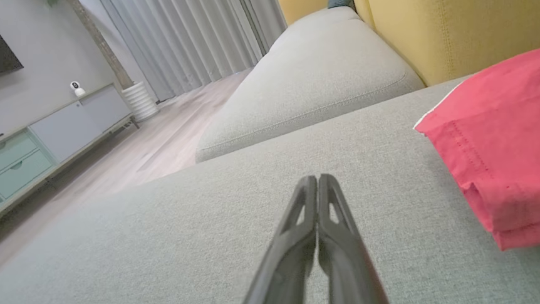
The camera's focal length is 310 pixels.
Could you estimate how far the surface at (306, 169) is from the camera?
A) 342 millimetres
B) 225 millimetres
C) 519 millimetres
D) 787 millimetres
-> A
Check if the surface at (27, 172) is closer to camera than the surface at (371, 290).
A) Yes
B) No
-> B
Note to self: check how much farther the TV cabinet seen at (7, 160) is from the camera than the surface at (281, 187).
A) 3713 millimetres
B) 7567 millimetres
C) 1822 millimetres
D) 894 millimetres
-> C
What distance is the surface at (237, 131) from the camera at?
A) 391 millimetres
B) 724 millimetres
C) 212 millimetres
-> B
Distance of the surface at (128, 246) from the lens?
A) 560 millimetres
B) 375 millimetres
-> B
